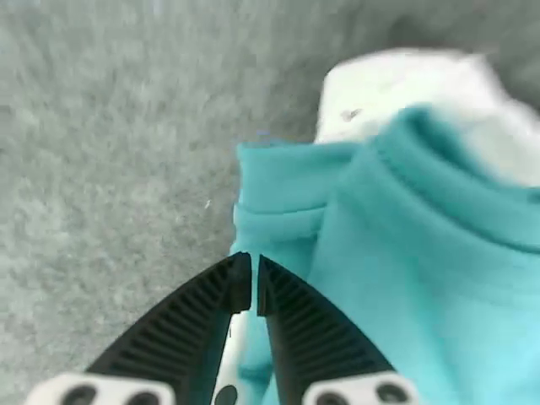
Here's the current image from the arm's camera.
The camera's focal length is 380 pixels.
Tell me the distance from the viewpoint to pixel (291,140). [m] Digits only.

0.160

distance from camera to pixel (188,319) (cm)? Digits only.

9.8

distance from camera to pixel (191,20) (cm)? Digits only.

14.4

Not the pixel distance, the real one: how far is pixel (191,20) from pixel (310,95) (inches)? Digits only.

2.1

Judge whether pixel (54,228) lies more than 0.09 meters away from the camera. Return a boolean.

true

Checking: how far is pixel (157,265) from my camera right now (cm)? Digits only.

18.2

